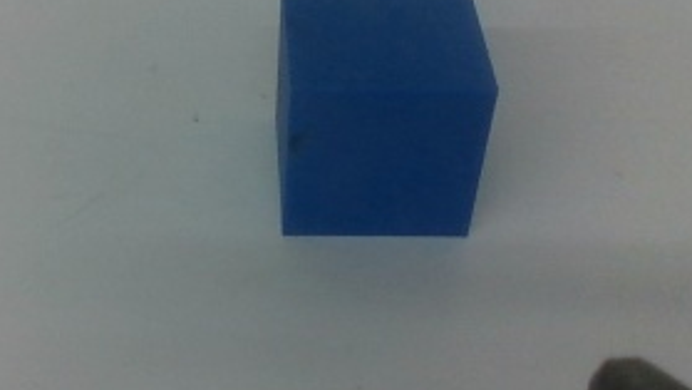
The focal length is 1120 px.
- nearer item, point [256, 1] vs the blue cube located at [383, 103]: The blue cube located at [383, 103].
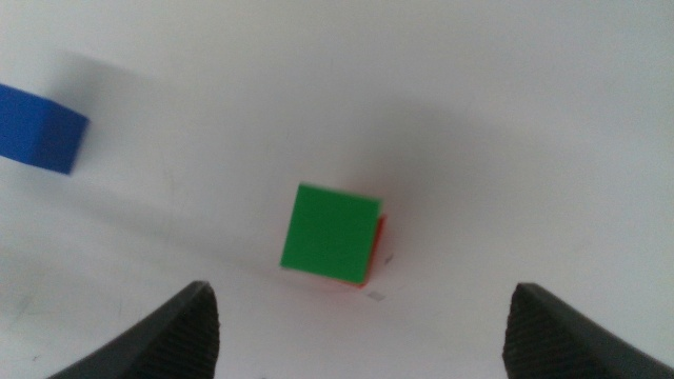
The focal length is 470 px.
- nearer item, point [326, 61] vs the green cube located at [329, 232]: The green cube located at [329, 232].
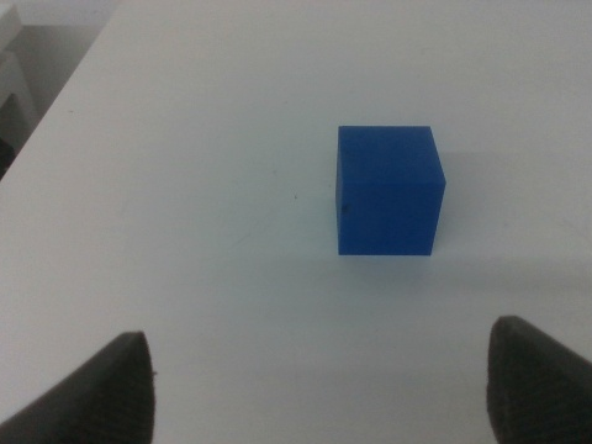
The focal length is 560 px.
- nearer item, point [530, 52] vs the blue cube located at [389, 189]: The blue cube located at [389, 189].
